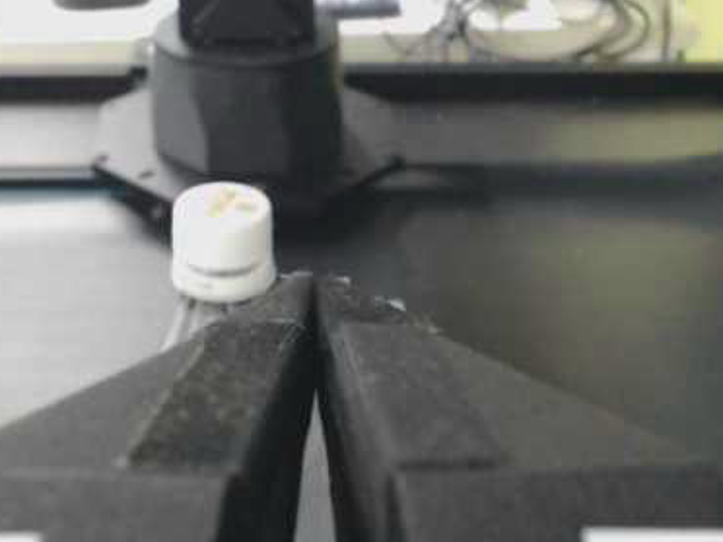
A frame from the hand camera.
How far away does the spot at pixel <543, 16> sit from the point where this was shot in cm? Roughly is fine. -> 99
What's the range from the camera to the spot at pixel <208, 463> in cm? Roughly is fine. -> 9
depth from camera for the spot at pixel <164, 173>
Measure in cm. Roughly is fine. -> 68
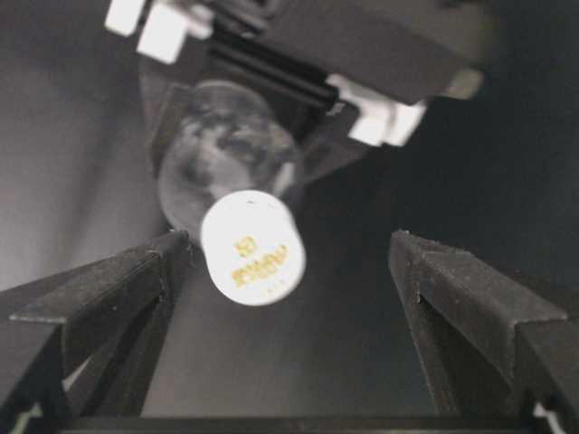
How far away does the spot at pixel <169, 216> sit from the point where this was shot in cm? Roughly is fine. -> 27
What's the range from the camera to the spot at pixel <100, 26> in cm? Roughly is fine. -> 33
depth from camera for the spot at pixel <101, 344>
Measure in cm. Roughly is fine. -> 10
